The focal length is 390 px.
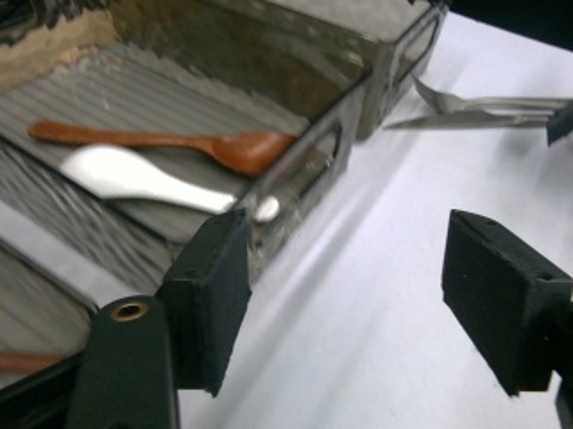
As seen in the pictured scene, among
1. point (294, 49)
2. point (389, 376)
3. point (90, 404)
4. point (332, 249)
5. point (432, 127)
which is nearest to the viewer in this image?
point (90, 404)

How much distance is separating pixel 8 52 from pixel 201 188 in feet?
0.61

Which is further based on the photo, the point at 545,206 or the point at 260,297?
the point at 545,206

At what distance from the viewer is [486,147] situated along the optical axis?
29.7 cm

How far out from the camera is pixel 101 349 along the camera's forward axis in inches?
2.34

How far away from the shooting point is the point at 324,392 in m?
0.18

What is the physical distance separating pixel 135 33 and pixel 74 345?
259 mm

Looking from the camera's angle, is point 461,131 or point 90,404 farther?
point 461,131

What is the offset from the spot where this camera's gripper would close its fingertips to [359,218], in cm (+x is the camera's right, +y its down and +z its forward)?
(2.8, -0.5, 13.0)

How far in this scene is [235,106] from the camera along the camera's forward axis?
303 mm

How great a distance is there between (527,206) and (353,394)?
0.598ft

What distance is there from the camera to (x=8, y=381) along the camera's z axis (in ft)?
0.56

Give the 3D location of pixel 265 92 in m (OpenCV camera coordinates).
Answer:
(-0.015, -0.092, 0.293)

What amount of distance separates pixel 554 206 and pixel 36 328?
31.8 cm

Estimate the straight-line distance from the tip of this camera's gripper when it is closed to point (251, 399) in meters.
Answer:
0.10

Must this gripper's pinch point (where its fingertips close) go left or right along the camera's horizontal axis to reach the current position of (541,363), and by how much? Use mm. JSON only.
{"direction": "right", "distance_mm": 30}

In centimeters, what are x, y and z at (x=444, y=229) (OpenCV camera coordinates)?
(10.1, 1.0, 24.1)

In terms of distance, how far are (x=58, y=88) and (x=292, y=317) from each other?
0.25 m

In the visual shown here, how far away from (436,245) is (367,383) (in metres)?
0.10

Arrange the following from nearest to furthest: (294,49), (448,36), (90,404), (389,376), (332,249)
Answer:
(90,404), (389,376), (332,249), (294,49), (448,36)

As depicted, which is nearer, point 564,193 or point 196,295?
point 196,295

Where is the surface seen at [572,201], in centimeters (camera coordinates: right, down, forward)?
(20.6, -1.0, 26.5)

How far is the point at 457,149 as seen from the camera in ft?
0.96

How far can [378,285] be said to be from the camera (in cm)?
21.4

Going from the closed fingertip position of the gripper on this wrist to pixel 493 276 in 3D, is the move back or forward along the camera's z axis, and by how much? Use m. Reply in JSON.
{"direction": "back", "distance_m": 0.037}

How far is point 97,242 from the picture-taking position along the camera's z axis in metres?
0.18

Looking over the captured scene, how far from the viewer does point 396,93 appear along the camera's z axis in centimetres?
30.2
